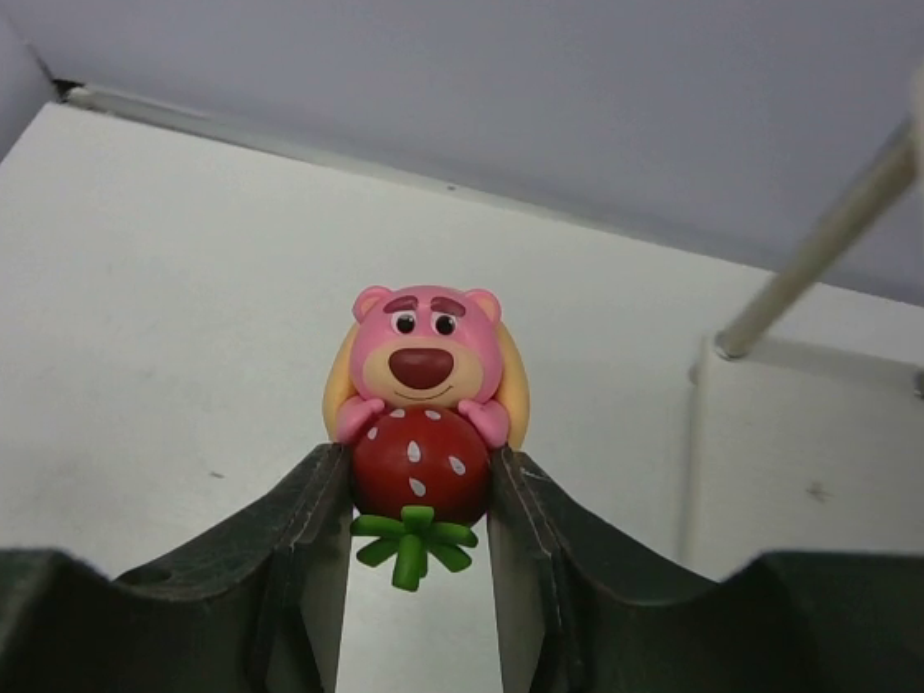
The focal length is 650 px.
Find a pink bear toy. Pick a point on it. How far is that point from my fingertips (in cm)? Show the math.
Where the fingertips would meet: at (409, 414), depth ≈ 14.9 cm
Pink bear toy: at (423, 344), depth ≈ 14.5 cm
Ahead = object depth - fingertip depth = 14.5 - 14.9 = -0.4 cm
Right of the fingertips ≈ 0.3 cm
Down from the fingertips ≈ -1.6 cm
Distance = √(ahead² + right² + down²) = √((-0.4)² + 0.3² + (-1.6)²) = 1.7 cm
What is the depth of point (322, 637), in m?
0.101
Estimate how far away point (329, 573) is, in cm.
10.8
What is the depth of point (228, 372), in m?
0.614
